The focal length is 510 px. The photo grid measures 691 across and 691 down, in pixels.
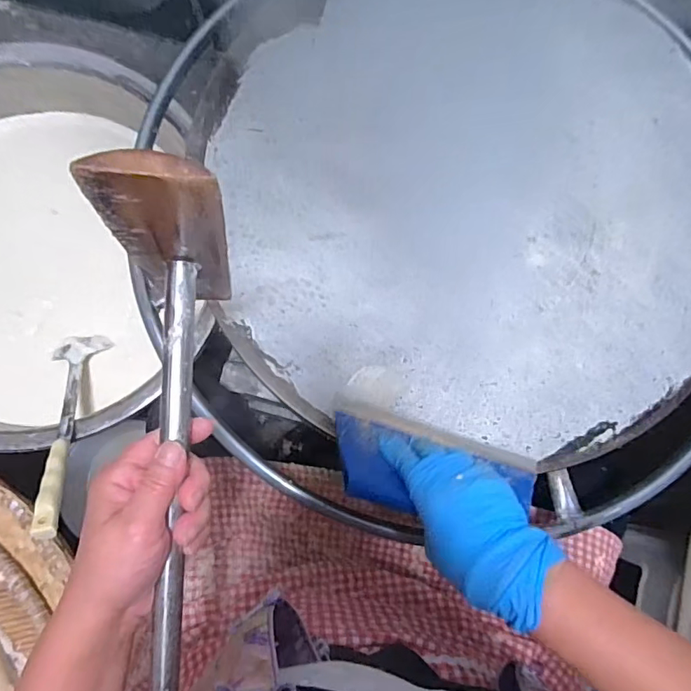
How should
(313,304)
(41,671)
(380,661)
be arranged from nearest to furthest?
(41,671)
(380,661)
(313,304)

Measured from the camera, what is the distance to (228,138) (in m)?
0.545

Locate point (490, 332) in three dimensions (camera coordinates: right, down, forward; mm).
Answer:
(140, -9, 514)

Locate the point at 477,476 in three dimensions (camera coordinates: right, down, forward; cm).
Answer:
(9.4, 9.6, 36.2)

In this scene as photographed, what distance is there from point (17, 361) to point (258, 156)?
1.513 ft

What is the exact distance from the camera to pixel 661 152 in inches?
23.32

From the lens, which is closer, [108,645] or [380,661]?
[108,645]

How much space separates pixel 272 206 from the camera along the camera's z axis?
0.529 metres

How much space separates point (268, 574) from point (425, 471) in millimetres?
237

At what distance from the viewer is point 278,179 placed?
1.764 ft

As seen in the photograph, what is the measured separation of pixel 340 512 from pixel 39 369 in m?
0.499

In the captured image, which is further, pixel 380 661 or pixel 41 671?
pixel 380 661

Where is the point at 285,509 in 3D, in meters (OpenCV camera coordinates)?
(-0.071, 0.193, 0.566)

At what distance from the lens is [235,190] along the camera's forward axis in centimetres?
53.0

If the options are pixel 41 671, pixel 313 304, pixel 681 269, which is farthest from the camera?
pixel 681 269

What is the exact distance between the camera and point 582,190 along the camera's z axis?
56.9 centimetres

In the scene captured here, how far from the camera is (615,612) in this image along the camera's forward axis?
30.7cm

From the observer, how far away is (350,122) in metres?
0.560

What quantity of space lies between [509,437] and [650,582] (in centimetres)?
49.7

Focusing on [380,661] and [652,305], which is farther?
[652,305]

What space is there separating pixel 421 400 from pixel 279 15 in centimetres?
42.8

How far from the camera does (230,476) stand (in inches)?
21.13

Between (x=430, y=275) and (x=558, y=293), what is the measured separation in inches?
5.18
